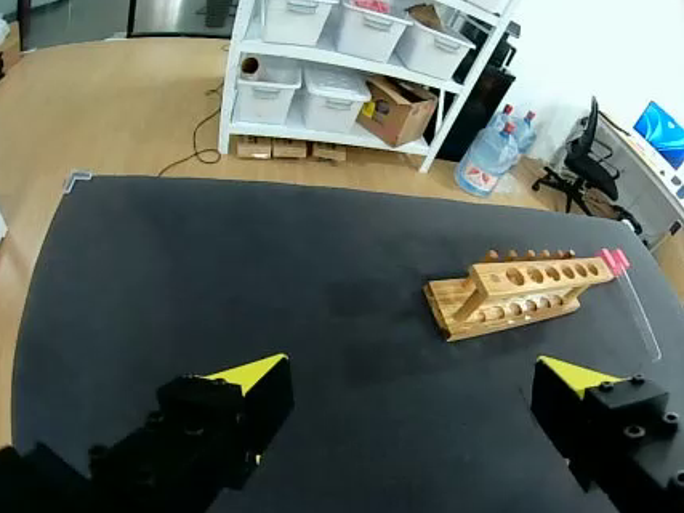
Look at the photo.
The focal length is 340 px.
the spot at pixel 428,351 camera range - 31.5 centimeters.
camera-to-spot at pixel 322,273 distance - 34.3 centimeters.
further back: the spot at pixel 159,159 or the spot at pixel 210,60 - The spot at pixel 210,60.
